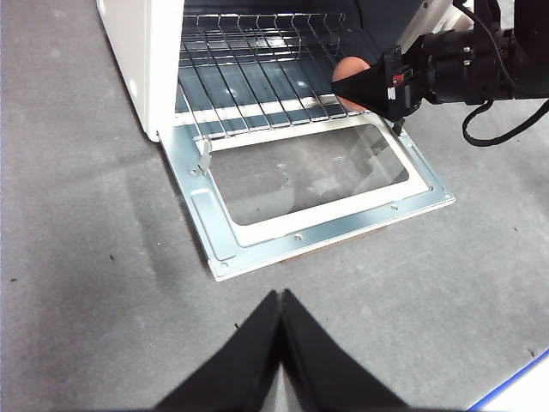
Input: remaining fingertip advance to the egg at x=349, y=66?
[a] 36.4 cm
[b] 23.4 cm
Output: a
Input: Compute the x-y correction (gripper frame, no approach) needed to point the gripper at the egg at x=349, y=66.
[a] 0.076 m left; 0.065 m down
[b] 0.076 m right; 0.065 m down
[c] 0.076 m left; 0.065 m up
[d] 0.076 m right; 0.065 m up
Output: d
